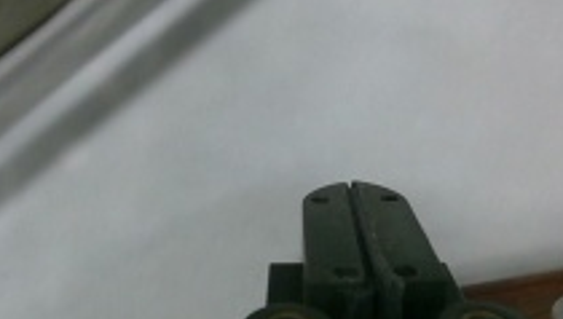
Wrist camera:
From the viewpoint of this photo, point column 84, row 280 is 12 cm away.
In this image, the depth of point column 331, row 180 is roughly 12 cm.
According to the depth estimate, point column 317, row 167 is 12 cm from the camera.
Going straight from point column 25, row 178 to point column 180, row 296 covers 4 cm.
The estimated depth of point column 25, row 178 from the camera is 12 cm.
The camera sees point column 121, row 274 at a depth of 12 cm.
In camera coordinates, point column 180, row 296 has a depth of 12 cm.
